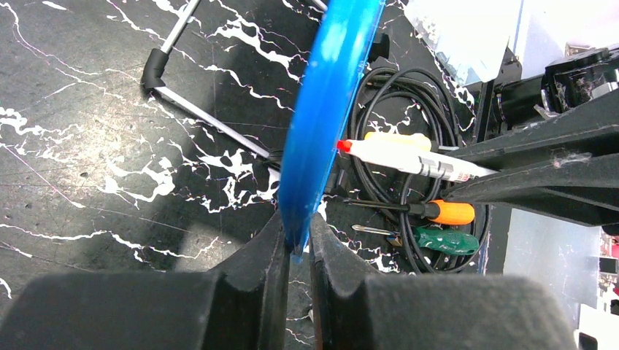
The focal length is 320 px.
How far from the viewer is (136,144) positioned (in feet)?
0.647

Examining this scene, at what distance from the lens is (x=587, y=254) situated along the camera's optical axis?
2.019ft

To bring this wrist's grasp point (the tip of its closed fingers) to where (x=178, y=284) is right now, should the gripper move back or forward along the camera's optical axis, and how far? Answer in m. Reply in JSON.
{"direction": "back", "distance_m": 0.116}

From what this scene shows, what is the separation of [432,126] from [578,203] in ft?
0.721

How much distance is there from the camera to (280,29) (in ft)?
0.861

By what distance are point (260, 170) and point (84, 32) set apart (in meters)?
0.139

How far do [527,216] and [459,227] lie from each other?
0.194 meters

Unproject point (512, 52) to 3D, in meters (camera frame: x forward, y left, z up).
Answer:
(0.494, -0.331, 0.200)

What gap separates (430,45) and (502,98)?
0.474 ft

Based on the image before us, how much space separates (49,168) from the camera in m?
0.173

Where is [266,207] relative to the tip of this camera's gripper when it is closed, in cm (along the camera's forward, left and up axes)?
(9.4, 2.6, -0.5)

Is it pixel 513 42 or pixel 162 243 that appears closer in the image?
pixel 162 243

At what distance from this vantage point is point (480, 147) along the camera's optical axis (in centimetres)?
14.2

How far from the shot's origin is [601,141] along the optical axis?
11.9 cm

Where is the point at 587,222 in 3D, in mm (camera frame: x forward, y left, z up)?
(154, -140, -22)

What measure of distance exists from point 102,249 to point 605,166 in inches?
9.58

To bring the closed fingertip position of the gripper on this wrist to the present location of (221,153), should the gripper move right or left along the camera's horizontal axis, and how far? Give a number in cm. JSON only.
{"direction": "left", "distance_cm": 5.7}

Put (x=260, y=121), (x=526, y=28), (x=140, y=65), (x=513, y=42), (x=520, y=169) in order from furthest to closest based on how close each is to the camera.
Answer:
1. (x=526, y=28)
2. (x=513, y=42)
3. (x=260, y=121)
4. (x=140, y=65)
5. (x=520, y=169)

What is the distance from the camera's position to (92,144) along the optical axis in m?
0.185

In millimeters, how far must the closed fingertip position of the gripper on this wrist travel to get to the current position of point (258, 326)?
95

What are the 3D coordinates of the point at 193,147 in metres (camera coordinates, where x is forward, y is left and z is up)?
(0.216, 0.076, 0.021)

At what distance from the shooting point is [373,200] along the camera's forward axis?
29.4cm

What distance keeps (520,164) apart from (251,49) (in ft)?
0.650

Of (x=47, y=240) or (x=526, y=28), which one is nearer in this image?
(x=47, y=240)

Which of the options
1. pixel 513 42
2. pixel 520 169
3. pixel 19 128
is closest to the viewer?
pixel 520 169

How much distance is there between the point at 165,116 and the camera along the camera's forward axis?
0.208 meters

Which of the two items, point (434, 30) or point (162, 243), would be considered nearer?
point (162, 243)
